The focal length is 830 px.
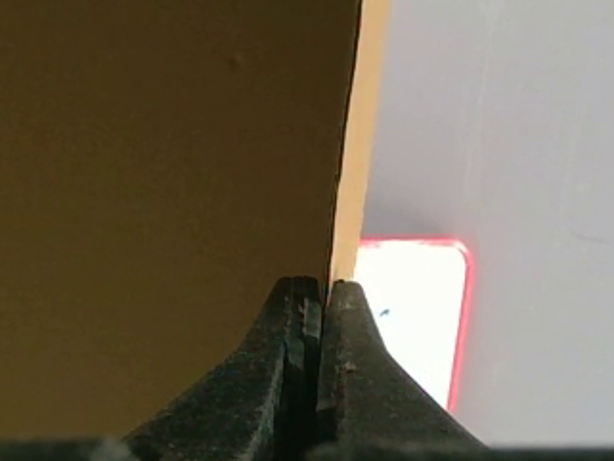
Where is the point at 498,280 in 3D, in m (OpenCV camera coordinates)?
(0.134, 0.034, 0.575)

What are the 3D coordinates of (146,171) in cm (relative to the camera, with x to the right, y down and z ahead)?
(-3.5, -1.3, 18.4)

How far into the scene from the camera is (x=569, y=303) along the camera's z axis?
0.570 m

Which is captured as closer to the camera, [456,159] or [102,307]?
[102,307]

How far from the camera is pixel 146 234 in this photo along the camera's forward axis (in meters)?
0.187

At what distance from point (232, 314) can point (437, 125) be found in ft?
1.306

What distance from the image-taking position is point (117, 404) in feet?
0.661

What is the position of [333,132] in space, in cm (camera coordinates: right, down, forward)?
(0.6, -2.0, 17.0)

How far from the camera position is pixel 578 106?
0.539 metres

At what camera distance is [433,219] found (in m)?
0.574

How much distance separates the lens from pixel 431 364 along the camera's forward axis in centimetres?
56.6

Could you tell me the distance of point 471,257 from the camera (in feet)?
1.887

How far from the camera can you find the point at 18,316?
20.2 cm

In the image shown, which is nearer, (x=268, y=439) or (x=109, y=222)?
(x=268, y=439)

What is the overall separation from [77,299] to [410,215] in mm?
401

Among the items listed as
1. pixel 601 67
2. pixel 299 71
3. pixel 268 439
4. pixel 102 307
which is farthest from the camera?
pixel 601 67

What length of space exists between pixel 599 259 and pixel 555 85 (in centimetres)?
12.3

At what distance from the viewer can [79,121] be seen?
18.7cm

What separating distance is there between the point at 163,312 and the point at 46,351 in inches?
1.32

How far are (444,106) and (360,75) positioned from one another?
39.9cm

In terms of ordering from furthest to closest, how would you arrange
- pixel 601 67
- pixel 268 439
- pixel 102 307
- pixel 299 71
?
1. pixel 601 67
2. pixel 102 307
3. pixel 299 71
4. pixel 268 439

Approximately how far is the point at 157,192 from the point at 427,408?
0.366ft
